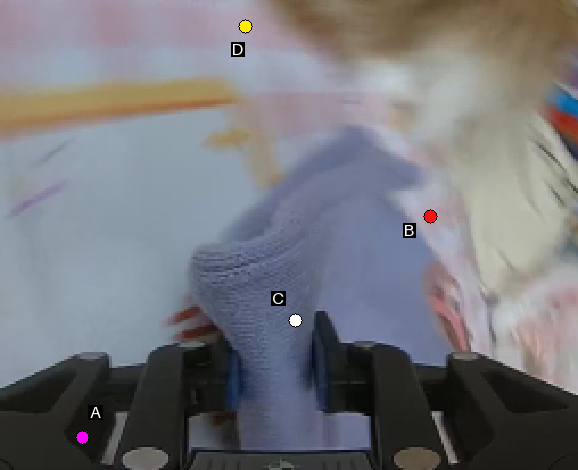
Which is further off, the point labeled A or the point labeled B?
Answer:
The point labeled B
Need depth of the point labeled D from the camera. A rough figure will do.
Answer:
233 millimetres
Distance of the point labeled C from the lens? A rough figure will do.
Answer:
127 millimetres
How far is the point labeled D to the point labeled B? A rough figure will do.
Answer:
231 millimetres
